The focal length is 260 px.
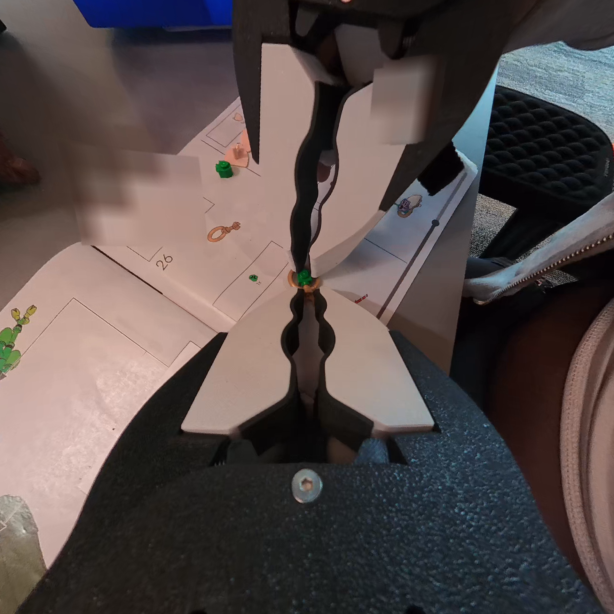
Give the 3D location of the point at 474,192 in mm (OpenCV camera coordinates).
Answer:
(115, -78, 177)

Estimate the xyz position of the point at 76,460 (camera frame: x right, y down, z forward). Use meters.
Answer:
(-0.108, 0.072, 0.120)

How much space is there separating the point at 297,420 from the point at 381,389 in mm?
71

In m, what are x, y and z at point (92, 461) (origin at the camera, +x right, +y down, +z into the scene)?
(-0.100, 0.073, 0.121)

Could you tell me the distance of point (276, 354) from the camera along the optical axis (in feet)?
0.28

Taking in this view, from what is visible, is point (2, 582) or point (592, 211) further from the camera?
point (592, 211)

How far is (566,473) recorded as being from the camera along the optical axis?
13.1 cm

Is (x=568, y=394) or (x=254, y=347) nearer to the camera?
(x=254, y=347)

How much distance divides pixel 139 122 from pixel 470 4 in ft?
0.67

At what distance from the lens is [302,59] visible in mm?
93

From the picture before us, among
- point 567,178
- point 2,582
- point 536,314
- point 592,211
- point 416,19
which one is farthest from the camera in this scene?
point 567,178

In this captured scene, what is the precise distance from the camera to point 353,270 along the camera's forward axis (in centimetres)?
15.6

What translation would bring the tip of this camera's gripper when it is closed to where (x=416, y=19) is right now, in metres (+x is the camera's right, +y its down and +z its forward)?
(0.032, -0.074, -0.070)

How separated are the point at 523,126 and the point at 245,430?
0.35m

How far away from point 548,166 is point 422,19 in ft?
0.84

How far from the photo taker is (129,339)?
0.14 m

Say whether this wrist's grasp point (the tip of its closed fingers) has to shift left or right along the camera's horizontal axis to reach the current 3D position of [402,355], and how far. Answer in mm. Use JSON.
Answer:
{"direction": "right", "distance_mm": 31}

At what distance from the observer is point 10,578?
0.11m

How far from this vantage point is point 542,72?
4.059 ft

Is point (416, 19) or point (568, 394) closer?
point (416, 19)

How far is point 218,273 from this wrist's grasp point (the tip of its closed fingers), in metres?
0.05

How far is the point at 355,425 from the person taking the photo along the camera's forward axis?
6.7 centimetres

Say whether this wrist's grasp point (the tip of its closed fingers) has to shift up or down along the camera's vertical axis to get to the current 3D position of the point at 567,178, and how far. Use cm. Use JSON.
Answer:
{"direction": "up", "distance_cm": 10.8}

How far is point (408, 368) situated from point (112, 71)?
28.7cm

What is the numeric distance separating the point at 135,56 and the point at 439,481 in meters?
0.32

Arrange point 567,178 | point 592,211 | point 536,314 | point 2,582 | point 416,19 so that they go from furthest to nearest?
point 567,178, point 536,314, point 592,211, point 2,582, point 416,19

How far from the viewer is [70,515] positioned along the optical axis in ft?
0.38
